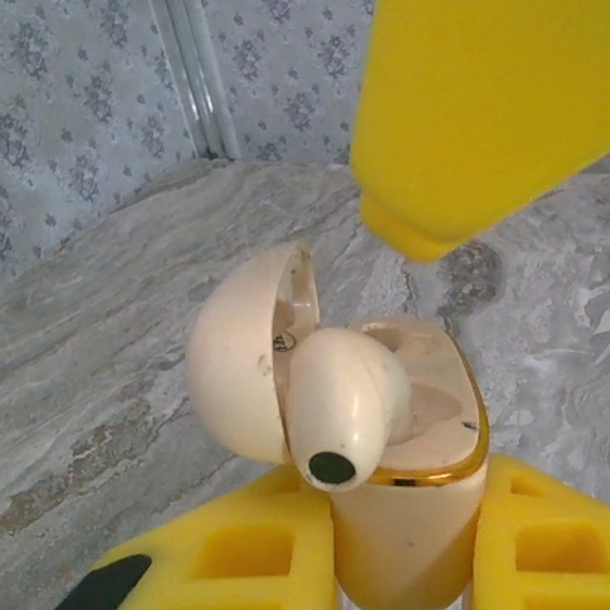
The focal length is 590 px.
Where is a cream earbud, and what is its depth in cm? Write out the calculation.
Position in the image: (342, 397)
Endpoints: (295, 463), (381, 345)
Size in pixels = √((381 − 295)² + (463 − 345)²) = 146 px
Physical size ≈ 1.6 cm
Depth = focal length × physical size ÷ size in pixels = 590 × 1.6 ÷ 146 = 6.5 cm
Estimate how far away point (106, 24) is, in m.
0.621
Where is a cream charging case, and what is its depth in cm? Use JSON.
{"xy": [401, 561], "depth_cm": 7.1}
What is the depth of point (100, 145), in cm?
62.7
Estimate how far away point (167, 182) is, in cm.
66.3
